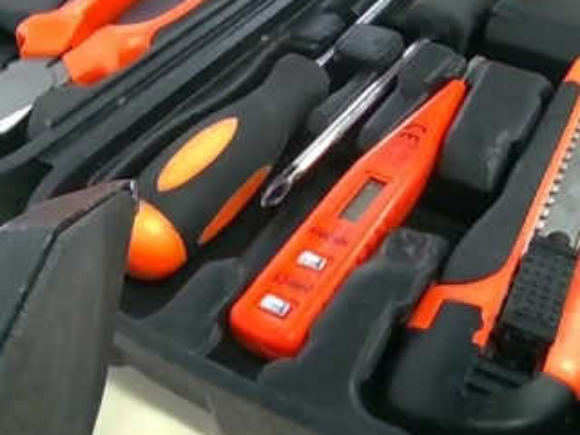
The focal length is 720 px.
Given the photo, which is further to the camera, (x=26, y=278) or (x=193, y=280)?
(x=193, y=280)

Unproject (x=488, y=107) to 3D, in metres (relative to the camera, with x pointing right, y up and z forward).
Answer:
(0.054, 0.030, 0.191)

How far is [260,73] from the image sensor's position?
21.0 centimetres

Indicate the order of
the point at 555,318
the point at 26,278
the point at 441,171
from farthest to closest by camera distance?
the point at 441,171 > the point at 555,318 > the point at 26,278

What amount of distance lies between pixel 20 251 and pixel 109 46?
0.478ft

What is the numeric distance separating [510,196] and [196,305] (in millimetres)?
76

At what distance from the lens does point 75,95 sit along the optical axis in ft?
0.63

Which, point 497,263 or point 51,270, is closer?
point 51,270

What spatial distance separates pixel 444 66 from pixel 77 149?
4.12 inches

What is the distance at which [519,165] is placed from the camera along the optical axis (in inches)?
6.87

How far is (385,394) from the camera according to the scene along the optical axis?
13.2cm

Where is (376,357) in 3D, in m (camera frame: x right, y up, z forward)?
(0.017, -0.027, 0.138)

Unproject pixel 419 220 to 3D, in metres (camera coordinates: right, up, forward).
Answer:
(0.033, -0.001, 0.181)

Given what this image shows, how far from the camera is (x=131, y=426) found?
0.15 meters

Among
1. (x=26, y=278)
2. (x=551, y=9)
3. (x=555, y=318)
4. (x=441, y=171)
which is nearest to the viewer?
(x=26, y=278)

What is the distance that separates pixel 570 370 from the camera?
130 mm

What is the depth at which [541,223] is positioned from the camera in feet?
0.52

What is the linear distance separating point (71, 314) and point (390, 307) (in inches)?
3.10

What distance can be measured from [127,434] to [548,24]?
172 mm

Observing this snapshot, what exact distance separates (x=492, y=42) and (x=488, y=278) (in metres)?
0.10

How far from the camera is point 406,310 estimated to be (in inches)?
5.70

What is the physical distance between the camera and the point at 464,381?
13.0 centimetres
